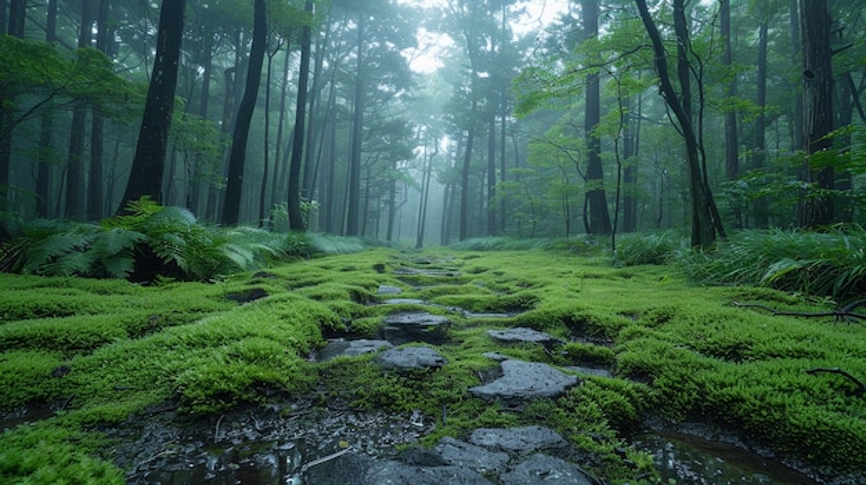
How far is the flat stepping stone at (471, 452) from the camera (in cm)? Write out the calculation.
Opposite edges: (434, 446), (506, 467)
True size ≈ 25.5 cm
Size in the image = √((506 - 434)² + (467 - 446)²) = 75 px
Focal length ≈ 360 px
Distance from the camera = focal length · true size / size in the image = 360 · 25.5 / 75 = 122.4 cm
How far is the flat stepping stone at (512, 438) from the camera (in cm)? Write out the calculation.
Opposite edges: (470, 442), (564, 438)
True size ≈ 35.1 cm
Size in the image = √((564 - 470)² + (442 - 438)²) = 94 px
Distance from the camera = focal length · true size / size in the image = 360 · 35.1 / 94 = 134.4 cm
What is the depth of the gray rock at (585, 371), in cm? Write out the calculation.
Opposite edges: (565, 368), (611, 374)
True size ≈ 27.0 cm
Size in the image = √((611 - 565)² + (374 - 368)²) = 46 px
Distance from the camera = focal length · true size / size in the image = 360 · 27.0 / 46 = 211.3 cm
